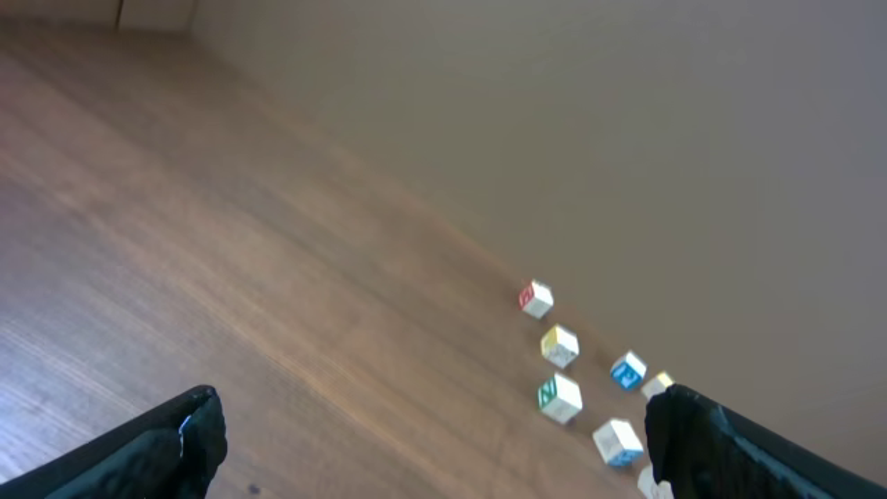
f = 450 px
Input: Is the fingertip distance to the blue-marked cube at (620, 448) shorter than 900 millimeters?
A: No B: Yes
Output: B
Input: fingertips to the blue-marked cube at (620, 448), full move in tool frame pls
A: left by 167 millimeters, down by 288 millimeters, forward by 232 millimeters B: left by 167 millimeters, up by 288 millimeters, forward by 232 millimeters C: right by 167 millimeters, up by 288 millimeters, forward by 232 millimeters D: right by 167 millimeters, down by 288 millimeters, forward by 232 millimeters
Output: D
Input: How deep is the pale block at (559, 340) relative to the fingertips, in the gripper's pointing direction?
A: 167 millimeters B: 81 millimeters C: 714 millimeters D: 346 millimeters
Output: D
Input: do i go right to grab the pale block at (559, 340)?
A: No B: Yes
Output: B
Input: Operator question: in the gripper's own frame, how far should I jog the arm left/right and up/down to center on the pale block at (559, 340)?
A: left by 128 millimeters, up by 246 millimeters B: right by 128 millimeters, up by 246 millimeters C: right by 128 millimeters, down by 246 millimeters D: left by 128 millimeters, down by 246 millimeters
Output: C
